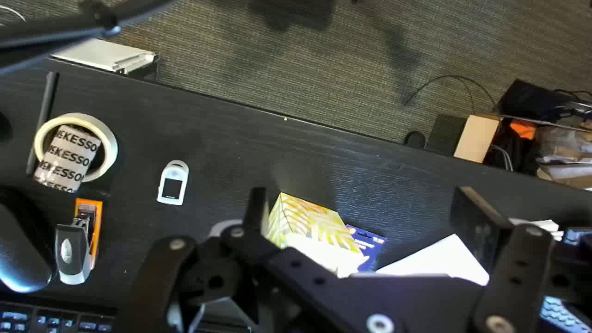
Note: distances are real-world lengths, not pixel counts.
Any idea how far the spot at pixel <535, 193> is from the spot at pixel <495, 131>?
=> 72.5 centimetres
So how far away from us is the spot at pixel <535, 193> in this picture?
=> 66.1 centimetres
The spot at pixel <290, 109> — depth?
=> 129.0 centimetres
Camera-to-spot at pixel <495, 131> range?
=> 129.7 centimetres
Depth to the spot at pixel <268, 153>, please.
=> 53.8 centimetres
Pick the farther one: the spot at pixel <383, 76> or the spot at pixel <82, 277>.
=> the spot at pixel <383, 76>
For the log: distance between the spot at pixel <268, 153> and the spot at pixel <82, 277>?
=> 32.3 centimetres
